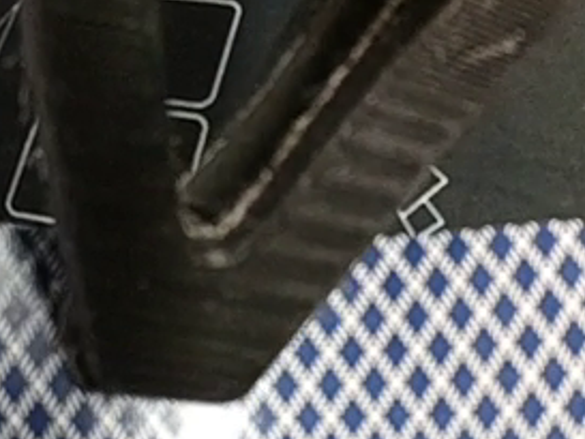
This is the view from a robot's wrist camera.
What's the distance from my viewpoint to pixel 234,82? 17.8 cm.
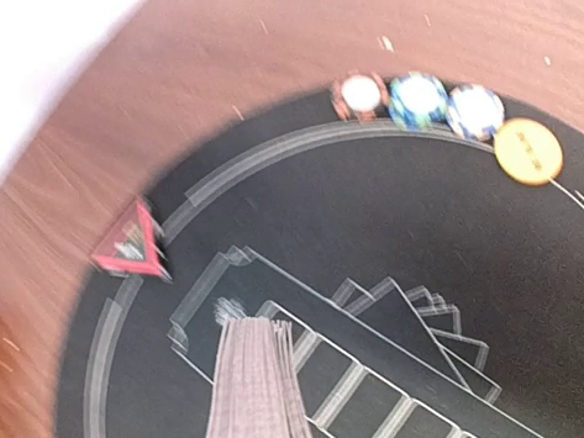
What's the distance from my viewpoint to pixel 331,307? 25.4 cm.
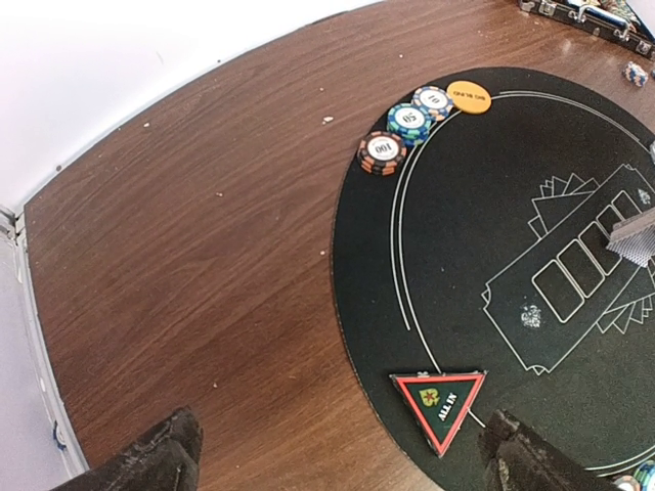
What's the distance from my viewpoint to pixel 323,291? 25.5 cm.
